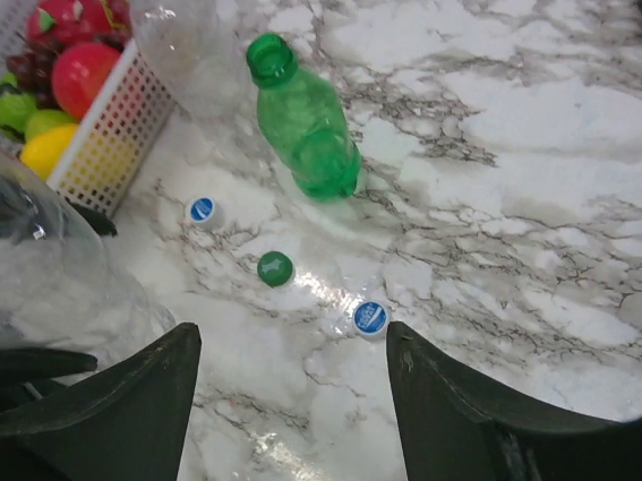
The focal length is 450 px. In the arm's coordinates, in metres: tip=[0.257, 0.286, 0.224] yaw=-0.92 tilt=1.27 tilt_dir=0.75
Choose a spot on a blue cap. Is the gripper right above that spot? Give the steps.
Blue cap: pixel (370, 317)
Going straight down, the gripper lands at: (389, 399)
Error right in the picture ≈ -0.007 m
Error up in the picture ≈ 0.059 m
Picture right, in the arm's axes = (cos(yaw), sin(yaw)) = (cos(-0.92), sin(-0.92)) = (0.606, -0.796)
Picture up, in the arm's axes = (-sin(yaw), cos(yaw)) = (0.796, 0.606)
Move = error right * picture right + error up * picture up = -0.007 * (0.606, -0.796) + 0.059 * (0.796, 0.606) = (0.043, 0.041) m
New position = tip + move = (0.257, 0.286) + (0.043, 0.041) = (0.300, 0.327) m
Distance to move = sqrt(0.043^2 + 0.041^2) = 0.059 m
Lined up (within 0.02 m)? 0.059 >= 0.02, so no
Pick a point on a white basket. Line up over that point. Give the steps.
White basket: pixel (119, 129)
Going straight down, the gripper lands at: (389, 399)
Error right in the picture ≈ -0.234 m
Error up in the picture ≈ 0.260 m
Picture right, in the arm's axes = (cos(yaw), sin(yaw)) = (cos(-0.92), sin(-0.92)) = (0.606, -0.796)
Picture up, in the arm's axes = (-sin(yaw), cos(yaw)) = (0.796, 0.606)
Move = error right * picture right + error up * picture up = -0.234 * (0.606, -0.796) + 0.260 * (0.796, 0.606) = (0.065, 0.344) m
New position = tip + move = (0.257, 0.286) + (0.065, 0.344) = (0.322, 0.630) m
Distance to move = sqrt(0.065^2 + 0.344^2) = 0.350 m
Lined up already (within 0.02 m)? 0.350 >= 0.02, so no
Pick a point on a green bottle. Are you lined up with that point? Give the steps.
Green bottle: pixel (302, 123)
Going straight down, the gripper lands at: (389, 399)
Error right in the picture ≈ -0.028 m
Error up in the picture ≈ 0.172 m
Picture right, in the arm's axes = (cos(yaw), sin(yaw)) = (cos(-0.92), sin(-0.92)) = (0.606, -0.796)
Picture up, in the arm's axes = (-sin(yaw), cos(yaw)) = (0.796, 0.606)
Move = error right * picture right + error up * picture up = -0.028 * (0.606, -0.796) + 0.172 * (0.796, 0.606) = (0.120, 0.127) m
New position = tip + move = (0.257, 0.286) + (0.120, 0.127) = (0.377, 0.413) m
Distance to move = sqrt(0.120^2 + 0.127^2) = 0.175 m
Lined up (within 0.02 m)? 0.175 >= 0.02, so no
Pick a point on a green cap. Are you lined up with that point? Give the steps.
Green cap: pixel (275, 268)
Going straight down, the gripper lands at: (389, 399)
Error right in the picture ≈ -0.087 m
Error up in the picture ≈ 0.112 m
Picture right, in the arm's axes = (cos(yaw), sin(yaw)) = (cos(-0.92), sin(-0.92)) = (0.606, -0.796)
Picture up, in the arm's axes = (-sin(yaw), cos(yaw)) = (0.796, 0.606)
Move = error right * picture right + error up * picture up = -0.087 * (0.606, -0.796) + 0.112 * (0.796, 0.606) = (0.036, 0.137) m
New position = tip + move = (0.257, 0.286) + (0.036, 0.137) = (0.293, 0.423) m
Distance to move = sqrt(0.036^2 + 0.137^2) = 0.142 m
Lined up (within 0.02 m)? 0.142 >= 0.02, so no
